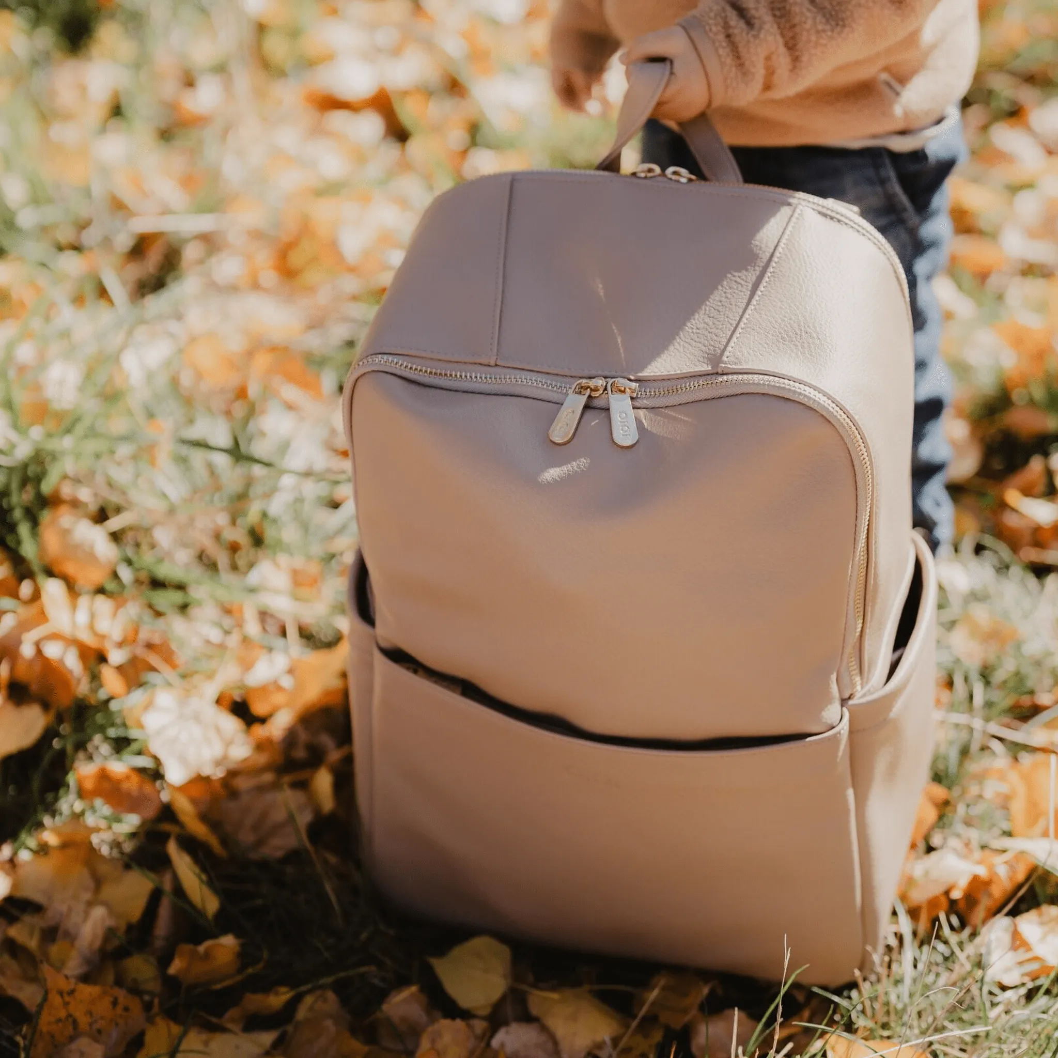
Is the beige leather backpack seen at [643, 570] small enough across to fit a 0.47 m opening?
(1) No
(2) Yes
(2)

what depth is the beige leather backpack seen at [643, 570] at
(1) 0.803 m
(2) 1.431 m
(3) 0.450 m
(1)

Please estimate the real-world length of the beige leather backpack seen at [643, 570], taking its longest visible dimension.
(1) 0.639 m
(2) 0.303 m
(3) 0.209 m
(4) 0.440 m
(4)

